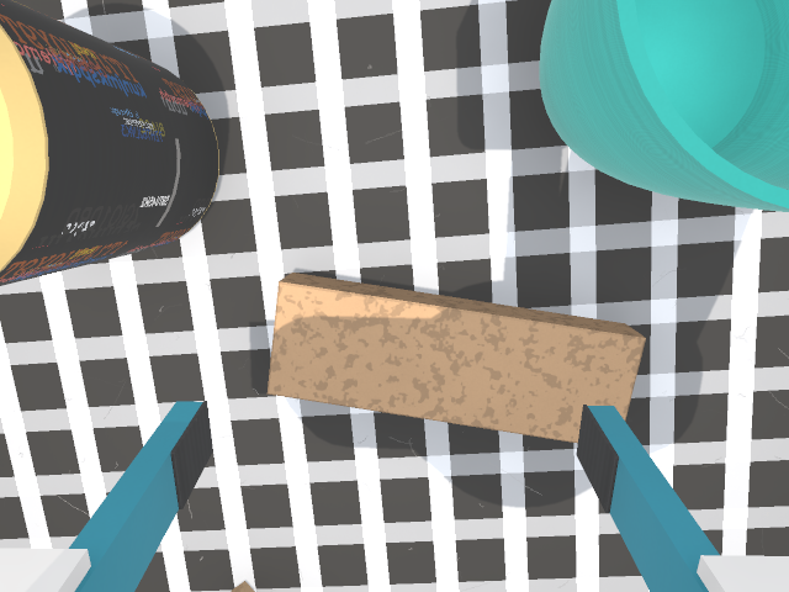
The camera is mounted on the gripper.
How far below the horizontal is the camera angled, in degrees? 78
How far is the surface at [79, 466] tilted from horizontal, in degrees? 0
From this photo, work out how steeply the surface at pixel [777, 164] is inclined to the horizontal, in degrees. 85
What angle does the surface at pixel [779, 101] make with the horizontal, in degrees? 81
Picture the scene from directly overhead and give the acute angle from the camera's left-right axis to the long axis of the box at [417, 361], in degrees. 8
